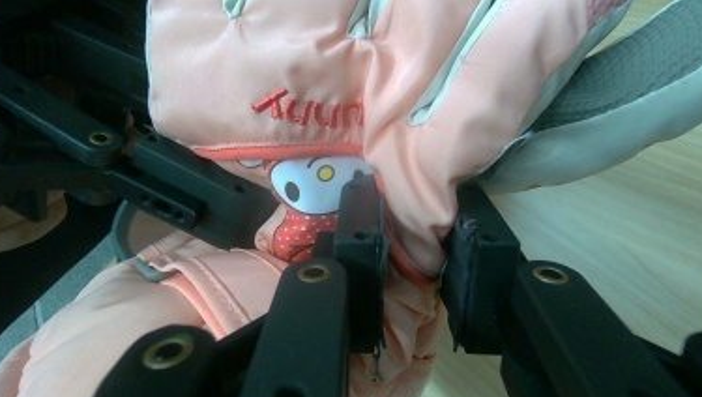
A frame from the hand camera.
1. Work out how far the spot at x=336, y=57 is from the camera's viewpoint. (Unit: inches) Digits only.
3.3
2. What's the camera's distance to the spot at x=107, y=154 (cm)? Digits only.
10.5
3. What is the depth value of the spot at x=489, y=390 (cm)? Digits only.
23.4
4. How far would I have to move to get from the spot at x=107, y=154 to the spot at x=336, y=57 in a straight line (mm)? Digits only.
65
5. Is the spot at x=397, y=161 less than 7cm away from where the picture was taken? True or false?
false
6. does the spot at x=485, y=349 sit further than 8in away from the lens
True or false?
false
